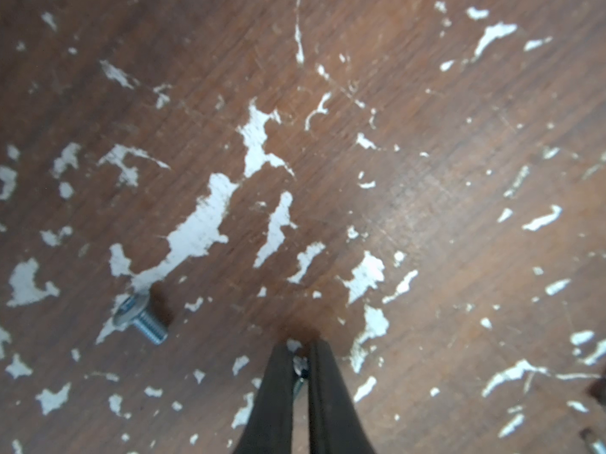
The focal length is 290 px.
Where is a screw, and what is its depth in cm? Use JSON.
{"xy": [133, 312], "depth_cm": 8.2}
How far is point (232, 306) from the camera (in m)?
0.092
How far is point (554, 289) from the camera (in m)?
0.093
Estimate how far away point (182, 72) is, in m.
0.075
